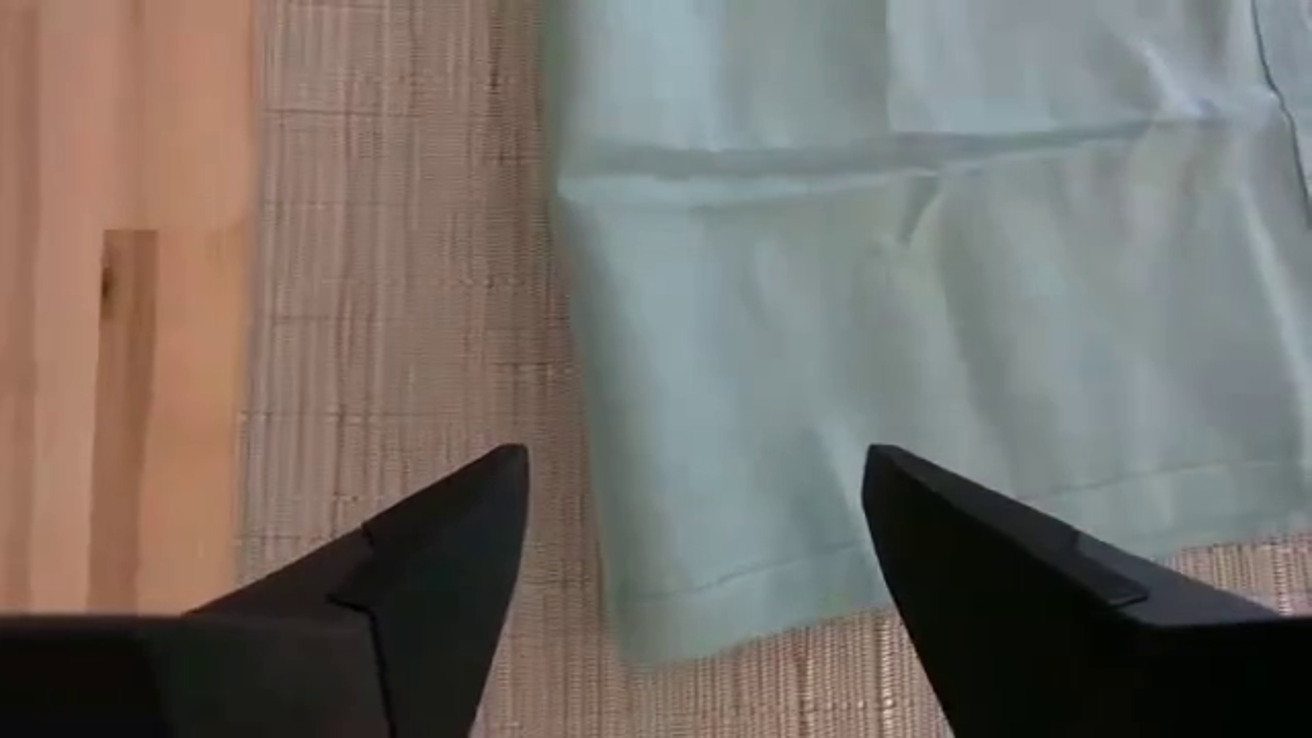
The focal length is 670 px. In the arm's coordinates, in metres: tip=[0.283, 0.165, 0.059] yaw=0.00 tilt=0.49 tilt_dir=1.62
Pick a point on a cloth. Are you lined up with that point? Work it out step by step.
Cloth: at (935, 238)
Where the gripper would land: (703, 476)
Error right in the image ≈ 0.065 m
Error up in the image ≈ 0.065 m
Image right, in the arm's axes = (cos(yaw), sin(yaw)) = (cos(0.00), sin(0.00)) = (1.000, 0.000)
Image up, in the arm's axes = (-sin(yaw), cos(yaw)) = (0.000, 1.000)
Move = error right × image right + error up × image up = 0.065 × (1.000, 0.000) + 0.065 × (0.000, 1.000) = (0.065, 0.065) m
New position = tip + move = (0.283, 0.165) + (0.065, 0.065) = (0.348, 0.230) m
Length of the move = √(0.065² + 0.065²) = 0.092 m
Lined up (within 0.02 m)? 0.092 ≥ 0.02, so no
